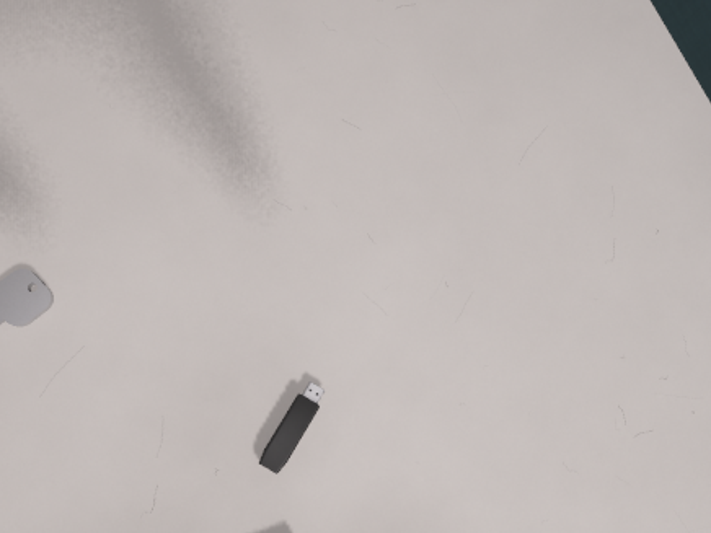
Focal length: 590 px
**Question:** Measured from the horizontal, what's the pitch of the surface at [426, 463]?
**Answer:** about 0 degrees

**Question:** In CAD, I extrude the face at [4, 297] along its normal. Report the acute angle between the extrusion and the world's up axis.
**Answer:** about 0 degrees

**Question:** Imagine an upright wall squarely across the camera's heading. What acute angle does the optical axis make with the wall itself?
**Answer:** about 14 degrees

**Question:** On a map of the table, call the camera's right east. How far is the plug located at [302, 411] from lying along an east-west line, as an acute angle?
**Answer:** about 59 degrees

